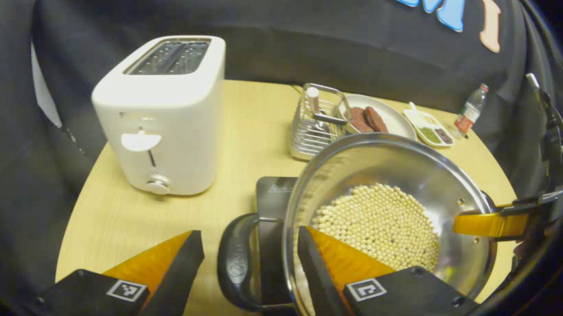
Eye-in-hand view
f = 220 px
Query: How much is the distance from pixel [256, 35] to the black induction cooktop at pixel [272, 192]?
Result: 0.413 meters
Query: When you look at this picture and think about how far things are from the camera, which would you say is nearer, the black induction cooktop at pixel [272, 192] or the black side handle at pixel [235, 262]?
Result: The black side handle
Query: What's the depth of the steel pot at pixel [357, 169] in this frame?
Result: 0.258 meters
